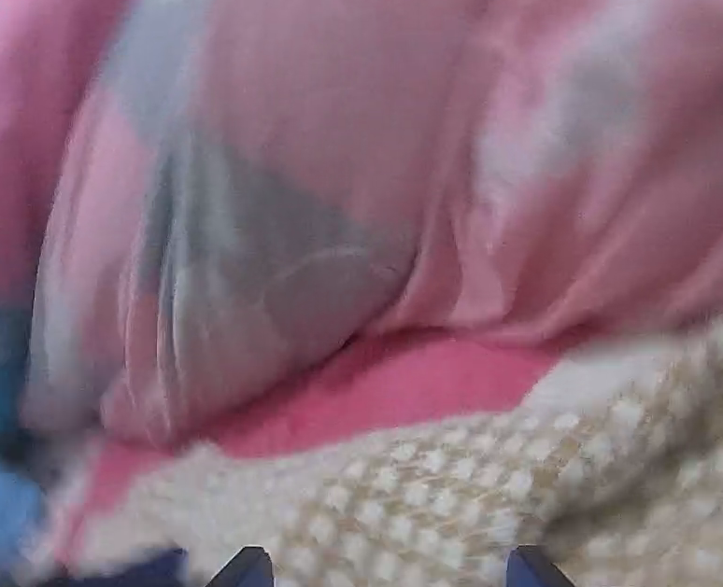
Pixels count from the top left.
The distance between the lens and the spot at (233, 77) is 31 cm.
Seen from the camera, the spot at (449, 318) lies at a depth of 35 cm.
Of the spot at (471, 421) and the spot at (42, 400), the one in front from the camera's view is the spot at (471, 421).
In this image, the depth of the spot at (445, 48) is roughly 29 cm.
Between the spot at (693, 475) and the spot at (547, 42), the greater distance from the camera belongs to the spot at (547, 42).
